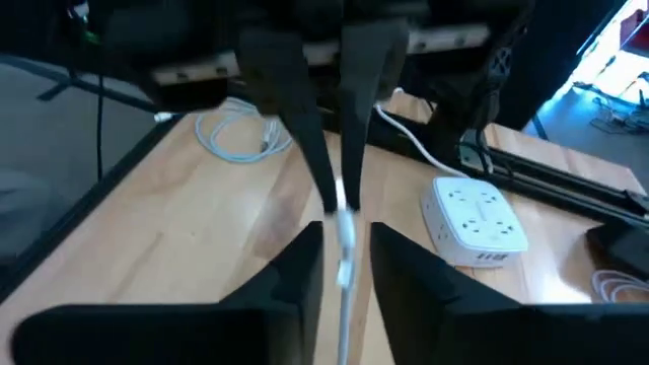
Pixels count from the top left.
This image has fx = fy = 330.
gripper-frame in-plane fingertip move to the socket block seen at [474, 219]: 163 mm right, 121 mm down.
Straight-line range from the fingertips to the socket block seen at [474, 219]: 318 mm.
